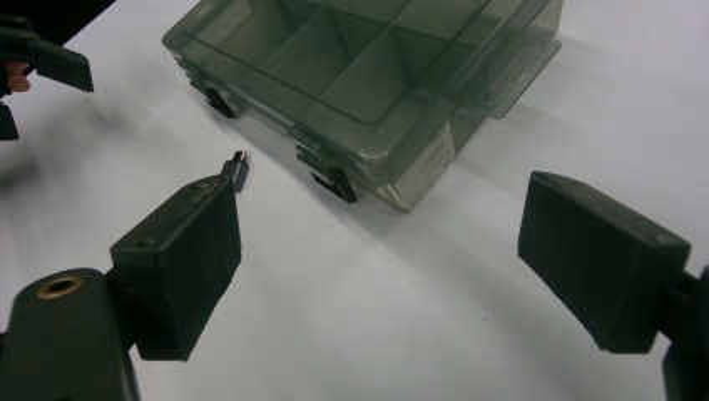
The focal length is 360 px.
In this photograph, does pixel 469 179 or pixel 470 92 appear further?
pixel 469 179

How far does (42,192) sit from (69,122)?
0.078m

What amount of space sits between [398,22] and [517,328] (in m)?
0.139

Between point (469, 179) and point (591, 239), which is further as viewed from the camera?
point (469, 179)

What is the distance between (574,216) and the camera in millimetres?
79

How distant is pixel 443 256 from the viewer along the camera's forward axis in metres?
0.150

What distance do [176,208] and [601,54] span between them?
193 mm

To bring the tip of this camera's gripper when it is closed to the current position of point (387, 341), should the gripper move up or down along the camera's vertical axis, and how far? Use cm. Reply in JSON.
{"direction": "down", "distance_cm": 4.9}

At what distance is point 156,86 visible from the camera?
303mm

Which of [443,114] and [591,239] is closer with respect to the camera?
[591,239]

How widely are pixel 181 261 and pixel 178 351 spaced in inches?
0.70

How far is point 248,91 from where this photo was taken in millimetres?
176

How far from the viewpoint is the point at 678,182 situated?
0.132 meters

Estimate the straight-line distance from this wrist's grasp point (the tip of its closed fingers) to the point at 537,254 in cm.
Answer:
4.4

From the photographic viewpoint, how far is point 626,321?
70mm

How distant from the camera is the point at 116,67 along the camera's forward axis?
0.348 metres

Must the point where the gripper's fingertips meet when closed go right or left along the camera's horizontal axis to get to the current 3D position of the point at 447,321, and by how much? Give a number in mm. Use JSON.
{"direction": "right", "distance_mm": 27}

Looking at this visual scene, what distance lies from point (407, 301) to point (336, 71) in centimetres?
14.3

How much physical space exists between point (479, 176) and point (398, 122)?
0.053m

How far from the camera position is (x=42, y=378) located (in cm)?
4.7

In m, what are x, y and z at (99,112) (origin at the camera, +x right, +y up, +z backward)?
(-0.223, 0.077, -0.317)

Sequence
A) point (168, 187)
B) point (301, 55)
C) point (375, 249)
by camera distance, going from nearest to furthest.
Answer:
1. point (375, 249)
2. point (301, 55)
3. point (168, 187)

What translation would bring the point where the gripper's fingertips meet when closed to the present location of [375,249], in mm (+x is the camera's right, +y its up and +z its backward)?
(1, -15, -50)

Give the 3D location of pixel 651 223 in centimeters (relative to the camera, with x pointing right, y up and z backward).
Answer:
(5.8, -0.4, -7.0)

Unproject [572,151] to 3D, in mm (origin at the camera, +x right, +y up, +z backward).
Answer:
(92, 21, -153)

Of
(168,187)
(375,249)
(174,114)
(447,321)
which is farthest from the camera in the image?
(174,114)

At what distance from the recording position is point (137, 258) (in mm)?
64
